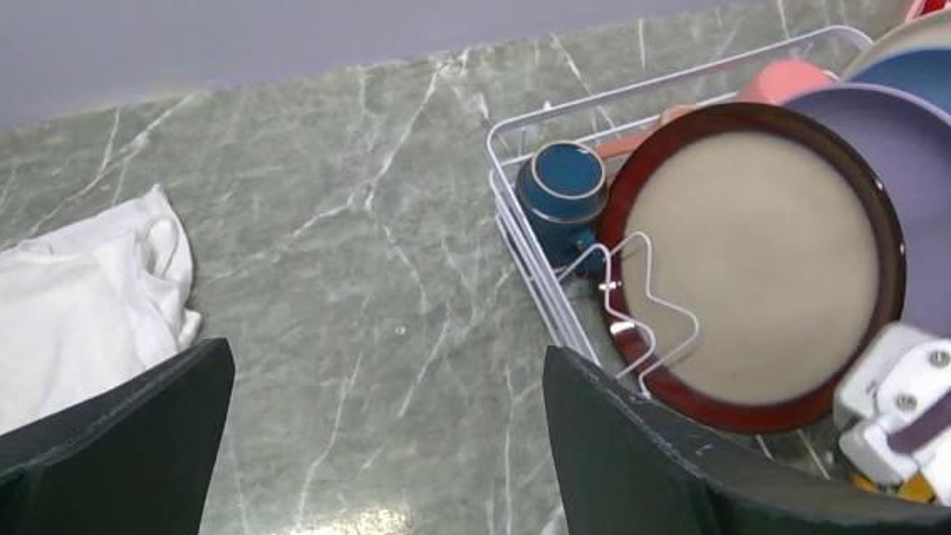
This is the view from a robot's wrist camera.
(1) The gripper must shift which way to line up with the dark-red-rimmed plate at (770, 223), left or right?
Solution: Right
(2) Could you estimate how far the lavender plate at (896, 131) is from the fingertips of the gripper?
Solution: 363 mm
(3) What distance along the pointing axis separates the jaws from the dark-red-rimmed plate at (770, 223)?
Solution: 196 mm
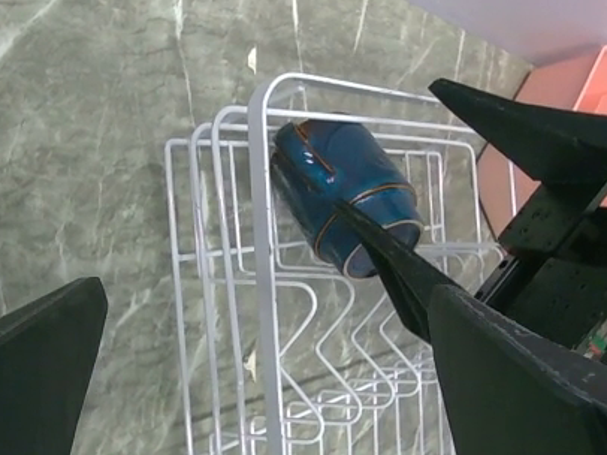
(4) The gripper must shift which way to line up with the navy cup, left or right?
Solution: Right
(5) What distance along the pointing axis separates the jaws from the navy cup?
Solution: 142 mm
